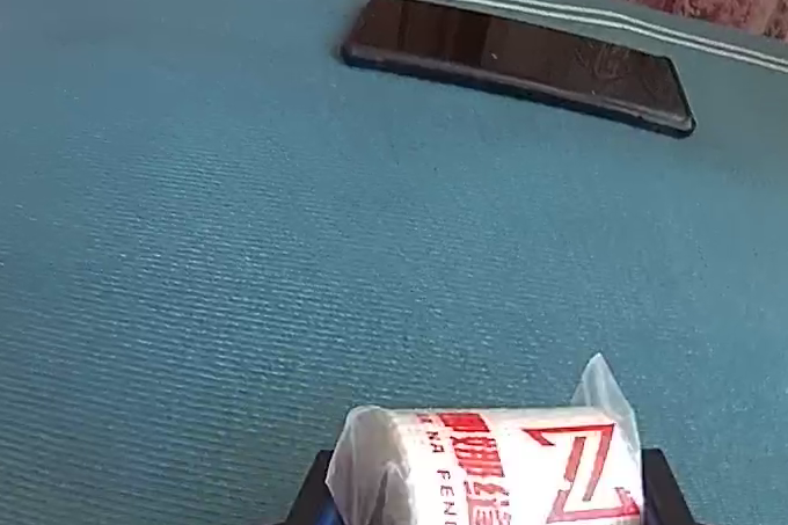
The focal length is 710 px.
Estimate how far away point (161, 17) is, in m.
0.304
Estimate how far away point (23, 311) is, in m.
0.168
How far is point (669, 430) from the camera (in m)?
0.188
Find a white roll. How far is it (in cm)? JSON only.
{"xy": [490, 522], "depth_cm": 9.4}
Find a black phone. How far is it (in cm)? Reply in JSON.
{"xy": [407, 36], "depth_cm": 31.3}
